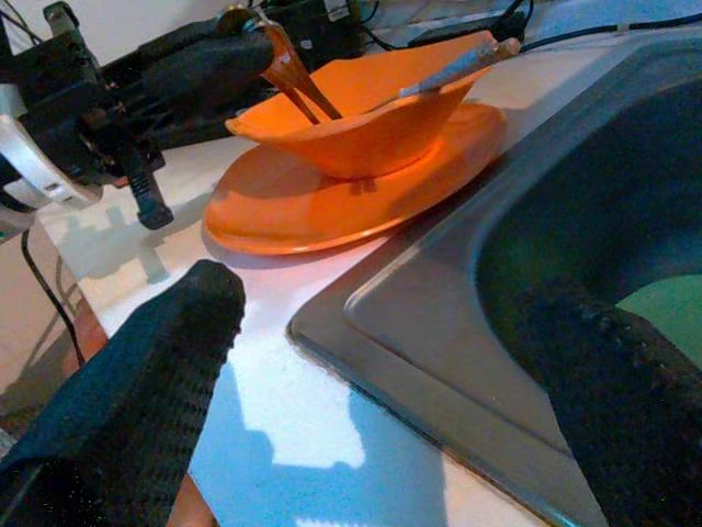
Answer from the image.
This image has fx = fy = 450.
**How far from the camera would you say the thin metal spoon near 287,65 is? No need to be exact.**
Its depth is about 27 centimetres.

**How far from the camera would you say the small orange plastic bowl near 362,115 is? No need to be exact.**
Its depth is about 24 centimetres.

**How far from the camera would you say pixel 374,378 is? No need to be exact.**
Its depth is about 17 centimetres.

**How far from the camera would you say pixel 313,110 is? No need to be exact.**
Its depth is about 33 centimetres.

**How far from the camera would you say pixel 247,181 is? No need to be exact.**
Its depth is about 36 centimetres.

